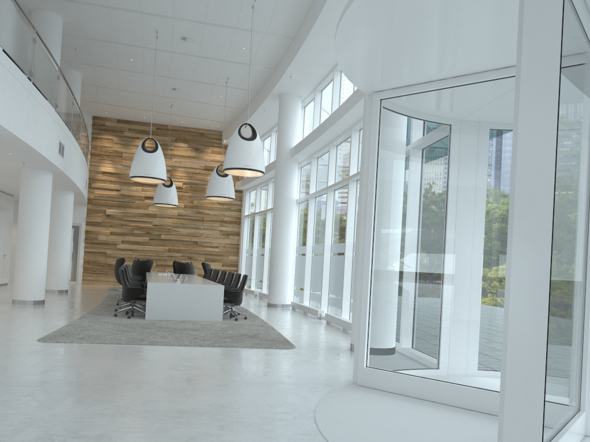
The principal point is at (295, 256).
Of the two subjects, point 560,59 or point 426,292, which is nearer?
point 560,59

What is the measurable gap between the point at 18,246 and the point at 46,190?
1.40 meters

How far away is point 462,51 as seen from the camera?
4329 mm

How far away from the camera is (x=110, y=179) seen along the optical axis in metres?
20.4

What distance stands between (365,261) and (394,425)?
1.85 m

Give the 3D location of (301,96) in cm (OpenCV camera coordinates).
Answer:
(18, -464, 1481)

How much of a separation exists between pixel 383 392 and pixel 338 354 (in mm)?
2182

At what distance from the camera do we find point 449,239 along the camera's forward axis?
4.90 meters

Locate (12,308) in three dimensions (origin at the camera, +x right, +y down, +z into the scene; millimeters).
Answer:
(-5855, 1089, 10607)

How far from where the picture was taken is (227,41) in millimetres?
12685

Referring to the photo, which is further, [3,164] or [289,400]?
[3,164]

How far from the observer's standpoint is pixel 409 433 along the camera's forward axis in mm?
3884

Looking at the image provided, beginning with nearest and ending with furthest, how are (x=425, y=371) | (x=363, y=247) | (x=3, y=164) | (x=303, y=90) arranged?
(x=425, y=371) → (x=363, y=247) → (x=3, y=164) → (x=303, y=90)

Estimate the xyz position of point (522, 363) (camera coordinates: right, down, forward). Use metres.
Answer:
(1.08, 0.51, 2.43)

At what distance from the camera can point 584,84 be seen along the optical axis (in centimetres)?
236

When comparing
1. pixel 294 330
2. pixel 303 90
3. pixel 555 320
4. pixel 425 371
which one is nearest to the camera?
pixel 555 320

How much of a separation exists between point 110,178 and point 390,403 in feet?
60.0

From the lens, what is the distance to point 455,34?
4.04 meters

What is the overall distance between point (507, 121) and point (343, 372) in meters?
3.25

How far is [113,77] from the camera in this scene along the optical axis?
1580 centimetres

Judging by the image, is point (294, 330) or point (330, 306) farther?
point (330, 306)

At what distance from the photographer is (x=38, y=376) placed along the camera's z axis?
5014 mm

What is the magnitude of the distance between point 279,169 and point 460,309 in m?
10.5
